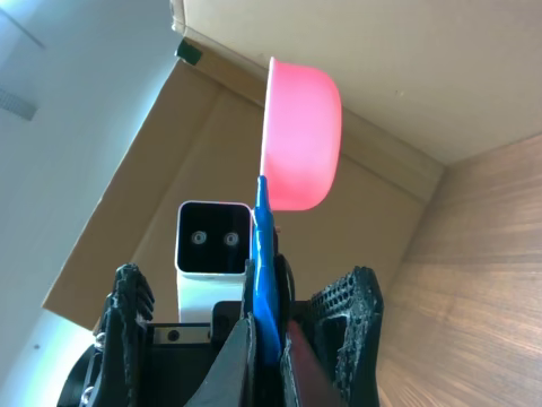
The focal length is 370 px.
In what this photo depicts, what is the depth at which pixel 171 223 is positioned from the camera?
0.906 meters

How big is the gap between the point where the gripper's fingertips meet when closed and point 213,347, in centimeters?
10.0

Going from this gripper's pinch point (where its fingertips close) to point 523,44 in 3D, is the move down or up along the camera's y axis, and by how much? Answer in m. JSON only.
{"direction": "up", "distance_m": 0.259}

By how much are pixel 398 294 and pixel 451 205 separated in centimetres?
23.7

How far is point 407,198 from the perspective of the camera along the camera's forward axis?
92.4 centimetres

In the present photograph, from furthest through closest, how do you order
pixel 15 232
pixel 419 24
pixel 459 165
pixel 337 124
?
1. pixel 15 232
2. pixel 459 165
3. pixel 419 24
4. pixel 337 124

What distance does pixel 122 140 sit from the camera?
219.9cm

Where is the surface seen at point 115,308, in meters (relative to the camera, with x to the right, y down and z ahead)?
(-0.046, 0.031, 0.109)

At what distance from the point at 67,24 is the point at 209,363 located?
2.632m

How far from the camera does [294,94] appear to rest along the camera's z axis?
0.143 m

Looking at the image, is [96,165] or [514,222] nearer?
[514,222]

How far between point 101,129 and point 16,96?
532 millimetres

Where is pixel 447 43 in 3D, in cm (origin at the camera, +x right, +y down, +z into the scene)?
(27.9, -25.2, 57.5)

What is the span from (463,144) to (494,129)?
100mm

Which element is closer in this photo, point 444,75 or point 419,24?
point 419,24

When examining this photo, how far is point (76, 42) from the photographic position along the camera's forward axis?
7.226ft

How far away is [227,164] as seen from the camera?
0.908 meters

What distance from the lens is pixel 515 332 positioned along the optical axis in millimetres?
499

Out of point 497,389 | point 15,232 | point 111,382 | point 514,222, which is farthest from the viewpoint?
point 15,232

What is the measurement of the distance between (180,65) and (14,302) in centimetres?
194.4

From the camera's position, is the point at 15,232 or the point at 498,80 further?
the point at 15,232

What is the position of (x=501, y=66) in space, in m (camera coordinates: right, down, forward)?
(0.358, -0.213, 0.564)

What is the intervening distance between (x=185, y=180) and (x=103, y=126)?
5.136 ft

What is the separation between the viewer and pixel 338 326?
0.550ft

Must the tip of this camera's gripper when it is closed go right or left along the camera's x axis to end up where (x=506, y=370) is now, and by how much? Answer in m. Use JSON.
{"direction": "right", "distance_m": 0.314}

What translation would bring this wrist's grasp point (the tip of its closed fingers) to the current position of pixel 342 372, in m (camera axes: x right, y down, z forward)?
(0.025, 0.024, 0.031)

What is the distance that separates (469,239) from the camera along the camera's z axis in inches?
27.64
